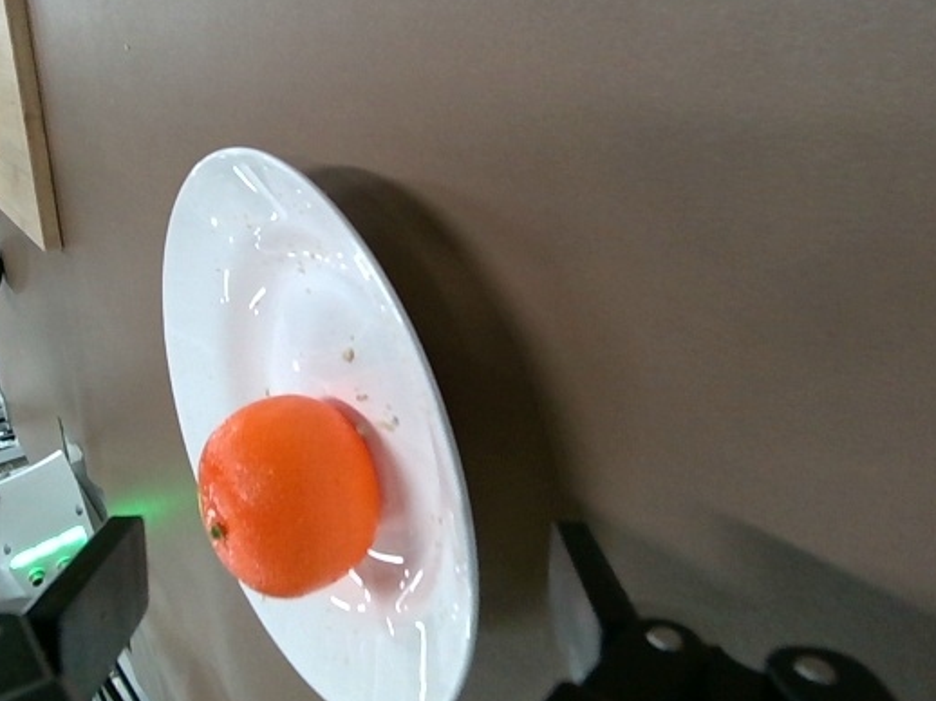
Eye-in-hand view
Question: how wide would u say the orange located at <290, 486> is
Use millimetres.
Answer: 66

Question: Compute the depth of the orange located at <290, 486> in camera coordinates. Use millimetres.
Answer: 238

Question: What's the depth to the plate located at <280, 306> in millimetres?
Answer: 300

